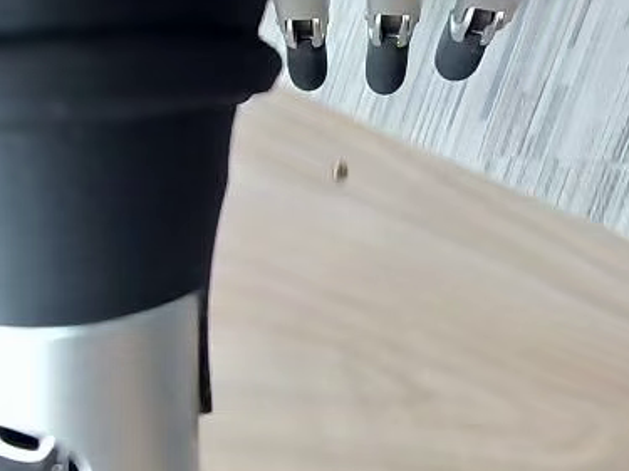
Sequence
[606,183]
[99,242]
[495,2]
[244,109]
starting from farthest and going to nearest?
[606,183] → [244,109] → [495,2] → [99,242]

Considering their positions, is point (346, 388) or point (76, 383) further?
point (346, 388)

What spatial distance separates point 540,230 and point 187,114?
322mm

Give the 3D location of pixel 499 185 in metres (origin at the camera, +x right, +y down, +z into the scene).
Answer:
(0.118, -0.032, 0.319)

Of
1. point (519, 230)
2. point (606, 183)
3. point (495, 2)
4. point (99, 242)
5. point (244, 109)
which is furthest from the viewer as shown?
point (606, 183)

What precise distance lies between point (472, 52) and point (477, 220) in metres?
0.166

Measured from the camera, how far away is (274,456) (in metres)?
0.264

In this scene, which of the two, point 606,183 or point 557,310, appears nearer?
point 557,310

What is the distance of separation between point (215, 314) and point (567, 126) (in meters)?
0.849

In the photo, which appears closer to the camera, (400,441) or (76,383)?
(76,383)

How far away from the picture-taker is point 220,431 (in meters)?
0.253

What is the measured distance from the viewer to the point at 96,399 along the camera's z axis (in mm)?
61

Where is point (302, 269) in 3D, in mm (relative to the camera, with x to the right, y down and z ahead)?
(-6, 18, 270)

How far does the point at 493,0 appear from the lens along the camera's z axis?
13.1 centimetres

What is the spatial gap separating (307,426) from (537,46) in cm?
98.5

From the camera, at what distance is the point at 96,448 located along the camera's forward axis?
0.063 m

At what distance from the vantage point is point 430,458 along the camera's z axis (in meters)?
0.300

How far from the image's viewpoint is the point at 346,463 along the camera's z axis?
0.279m

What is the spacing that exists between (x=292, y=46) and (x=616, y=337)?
330mm

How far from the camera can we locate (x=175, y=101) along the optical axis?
52 mm

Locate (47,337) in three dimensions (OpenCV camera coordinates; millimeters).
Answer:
(-31, 12, 58)

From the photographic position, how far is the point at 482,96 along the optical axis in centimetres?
111.0

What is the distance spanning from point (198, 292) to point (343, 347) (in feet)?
0.720
